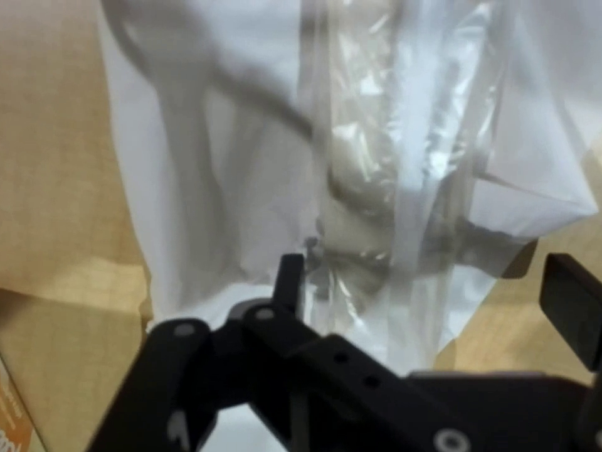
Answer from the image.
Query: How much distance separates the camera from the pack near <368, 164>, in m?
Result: roughly 0.140 m
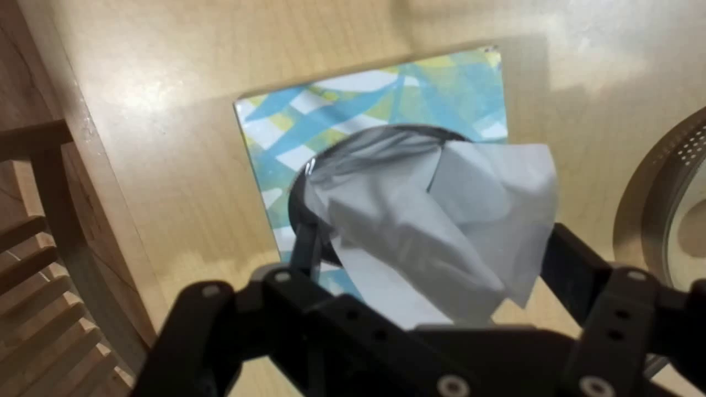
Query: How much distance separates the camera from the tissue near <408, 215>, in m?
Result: roughly 0.151 m
